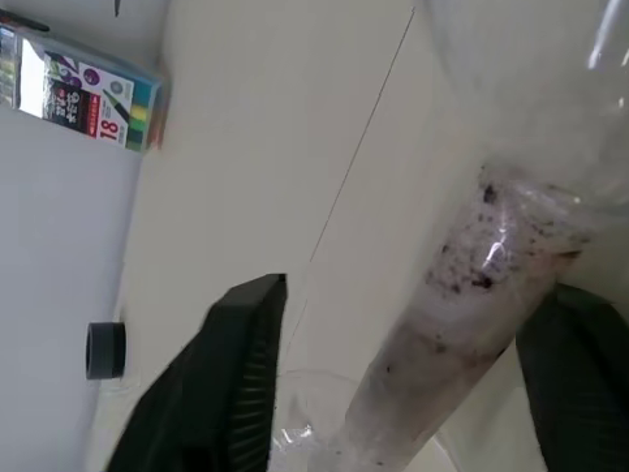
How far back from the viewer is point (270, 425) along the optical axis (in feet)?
0.27

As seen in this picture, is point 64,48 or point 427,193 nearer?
point 427,193

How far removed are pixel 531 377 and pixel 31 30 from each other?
0.54 meters

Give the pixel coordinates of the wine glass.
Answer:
[452,308]

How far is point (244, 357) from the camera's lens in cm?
6.9

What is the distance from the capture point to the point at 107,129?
512 mm

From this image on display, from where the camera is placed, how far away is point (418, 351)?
0.301 ft

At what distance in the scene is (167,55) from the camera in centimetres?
50.9

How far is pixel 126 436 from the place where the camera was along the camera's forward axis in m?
0.06

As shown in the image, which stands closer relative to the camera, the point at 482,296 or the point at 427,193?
the point at 482,296

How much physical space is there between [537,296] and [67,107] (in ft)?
1.72

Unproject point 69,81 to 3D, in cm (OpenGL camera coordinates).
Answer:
(-22.8, 14.4, -49.1)

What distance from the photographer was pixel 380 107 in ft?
0.56

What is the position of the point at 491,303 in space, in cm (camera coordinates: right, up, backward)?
(2.8, -1.1, -7.9)

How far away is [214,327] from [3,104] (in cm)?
56.0

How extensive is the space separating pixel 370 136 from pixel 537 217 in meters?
0.11

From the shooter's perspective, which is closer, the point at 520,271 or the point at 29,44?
the point at 520,271

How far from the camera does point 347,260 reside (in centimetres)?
18.6
